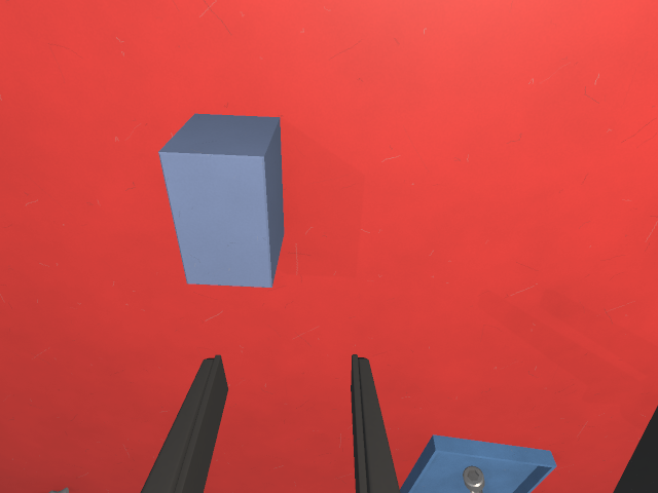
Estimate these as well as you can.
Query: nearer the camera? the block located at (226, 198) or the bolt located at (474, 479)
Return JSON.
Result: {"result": "block"}
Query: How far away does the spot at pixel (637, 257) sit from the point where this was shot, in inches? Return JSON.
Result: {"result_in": 8.2}
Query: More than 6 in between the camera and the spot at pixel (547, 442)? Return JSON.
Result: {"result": true}
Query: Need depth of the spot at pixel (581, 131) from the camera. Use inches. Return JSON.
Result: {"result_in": 6.8}
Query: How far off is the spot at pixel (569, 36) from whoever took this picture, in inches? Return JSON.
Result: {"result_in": 6.0}
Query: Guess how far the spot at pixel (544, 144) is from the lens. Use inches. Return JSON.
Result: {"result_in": 7.0}
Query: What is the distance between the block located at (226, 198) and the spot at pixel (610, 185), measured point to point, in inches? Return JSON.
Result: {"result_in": 6.6}
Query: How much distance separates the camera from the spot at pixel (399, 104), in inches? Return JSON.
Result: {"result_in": 6.7}
